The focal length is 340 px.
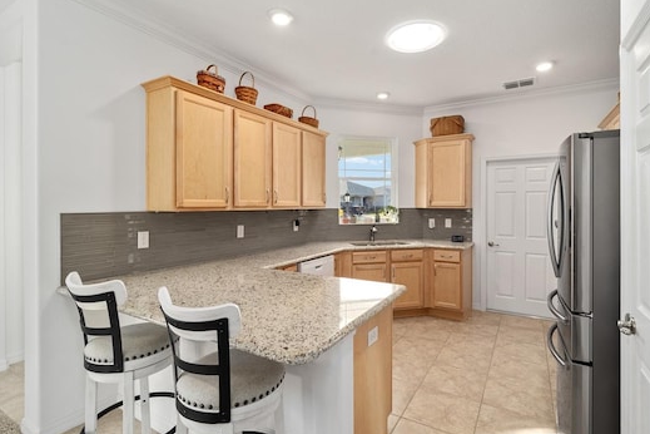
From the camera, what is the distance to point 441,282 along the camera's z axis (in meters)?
4.31

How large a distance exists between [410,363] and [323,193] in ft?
7.06

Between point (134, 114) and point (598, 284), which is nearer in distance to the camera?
point (598, 284)

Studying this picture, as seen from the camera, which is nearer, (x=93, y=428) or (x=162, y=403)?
(x=93, y=428)

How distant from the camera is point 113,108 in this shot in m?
2.48

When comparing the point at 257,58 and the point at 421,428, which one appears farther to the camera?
the point at 257,58

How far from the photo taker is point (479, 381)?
2746 mm

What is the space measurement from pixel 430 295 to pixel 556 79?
9.65ft

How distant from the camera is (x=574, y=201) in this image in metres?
1.71

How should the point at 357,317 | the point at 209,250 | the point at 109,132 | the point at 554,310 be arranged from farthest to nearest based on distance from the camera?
the point at 209,250, the point at 109,132, the point at 554,310, the point at 357,317

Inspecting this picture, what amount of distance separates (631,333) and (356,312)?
1.12 meters

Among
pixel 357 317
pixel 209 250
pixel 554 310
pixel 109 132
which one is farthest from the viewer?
pixel 209 250

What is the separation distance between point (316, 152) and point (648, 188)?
3.22 meters

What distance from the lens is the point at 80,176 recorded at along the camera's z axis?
232 centimetres

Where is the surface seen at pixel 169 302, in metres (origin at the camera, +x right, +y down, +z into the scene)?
(-0.55, 0.30, 1.23)

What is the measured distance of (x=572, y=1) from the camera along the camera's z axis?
7.61 ft

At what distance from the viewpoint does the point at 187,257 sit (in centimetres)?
301

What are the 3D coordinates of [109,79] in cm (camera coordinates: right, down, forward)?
(-153, -98, 246)

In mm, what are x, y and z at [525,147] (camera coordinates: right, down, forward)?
(2588, -900, 4295)

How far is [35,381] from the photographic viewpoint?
2167 millimetres

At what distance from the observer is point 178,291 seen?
2048mm

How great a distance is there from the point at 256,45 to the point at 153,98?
1052 millimetres

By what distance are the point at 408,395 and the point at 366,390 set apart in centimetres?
101
